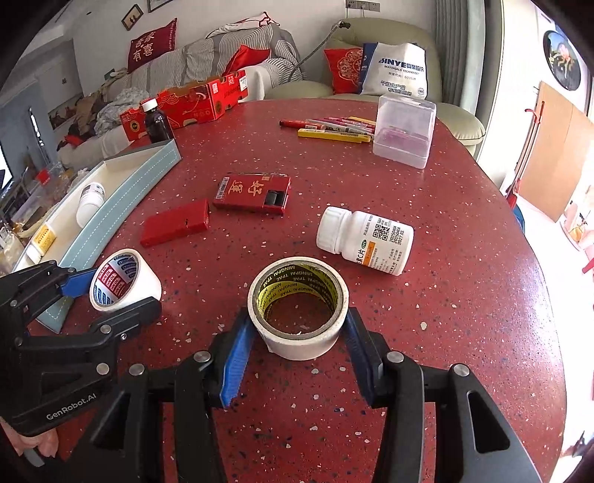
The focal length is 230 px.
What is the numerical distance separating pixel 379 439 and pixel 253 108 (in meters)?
0.575

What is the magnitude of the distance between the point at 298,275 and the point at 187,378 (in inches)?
3.07

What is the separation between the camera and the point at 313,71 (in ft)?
3.921

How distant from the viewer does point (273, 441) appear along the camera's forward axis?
84 millimetres

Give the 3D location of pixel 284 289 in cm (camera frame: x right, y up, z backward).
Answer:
(-0.8, -2.1, -13.1)

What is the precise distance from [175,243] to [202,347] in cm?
9.8

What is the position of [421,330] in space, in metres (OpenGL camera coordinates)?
(0.073, -0.045, -0.117)

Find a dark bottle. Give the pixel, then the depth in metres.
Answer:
(158, 123), 0.269 metres

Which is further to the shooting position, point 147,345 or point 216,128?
point 216,128

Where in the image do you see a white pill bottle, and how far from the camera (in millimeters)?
(366,240), 127 millimeters

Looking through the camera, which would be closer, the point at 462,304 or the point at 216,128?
the point at 462,304

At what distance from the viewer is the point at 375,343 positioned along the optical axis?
0.083m

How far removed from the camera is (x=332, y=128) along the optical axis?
309 millimetres

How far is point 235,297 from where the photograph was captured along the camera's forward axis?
0.461 ft

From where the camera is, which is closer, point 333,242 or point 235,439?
point 235,439

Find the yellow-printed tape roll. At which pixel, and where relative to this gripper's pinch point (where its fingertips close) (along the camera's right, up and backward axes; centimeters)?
[299,301], offset (-0.1, 0.8, -0.7)

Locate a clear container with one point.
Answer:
(405, 130)

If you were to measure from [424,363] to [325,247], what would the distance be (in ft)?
0.309

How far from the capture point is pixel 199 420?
4.5 cm

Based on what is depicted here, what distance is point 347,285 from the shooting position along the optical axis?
0.464ft

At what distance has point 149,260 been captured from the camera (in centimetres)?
16.5
